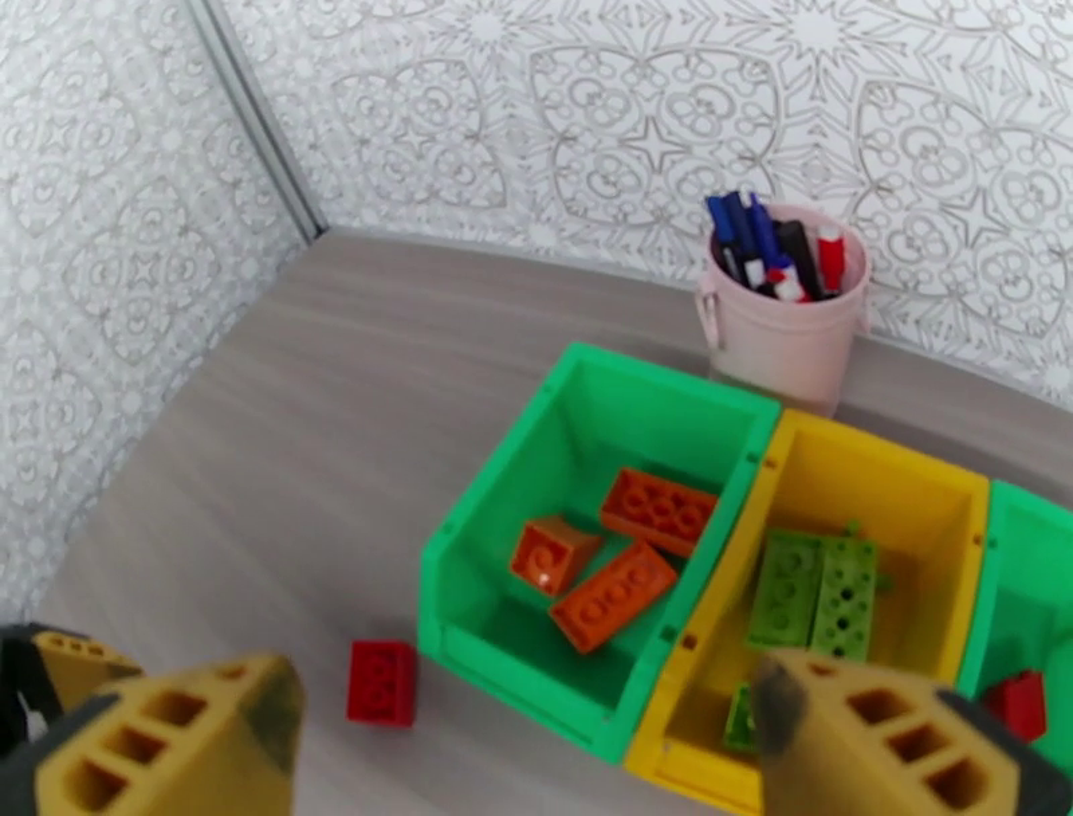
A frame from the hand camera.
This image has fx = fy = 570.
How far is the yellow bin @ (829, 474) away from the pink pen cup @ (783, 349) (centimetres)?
It's about 6.8 cm.

